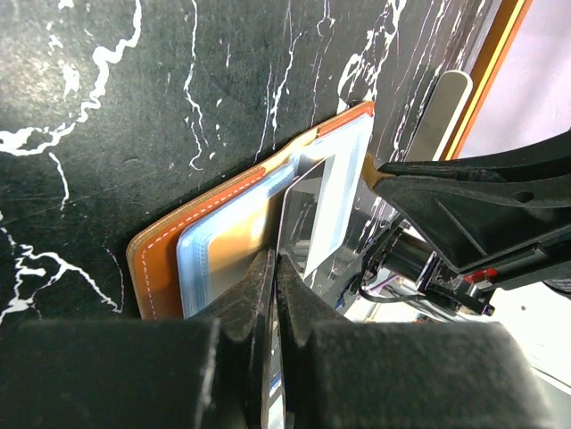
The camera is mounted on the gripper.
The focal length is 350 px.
Estimate depth: pixel (290, 269).
12 cm

Need to know the nearer one: pixel (269, 253) or pixel (100, 136).
pixel (100, 136)

What distance separates pixel (332, 399) from the camera?
3 cm

Distance of pixel (535, 181) from the lens?
19 cm

I need to know which of pixel (87, 153) and pixel (500, 148) is farther from the camera.
pixel (500, 148)

Could you tell me how far apart pixel (269, 253) and pixel (87, 153) really are?
8 cm

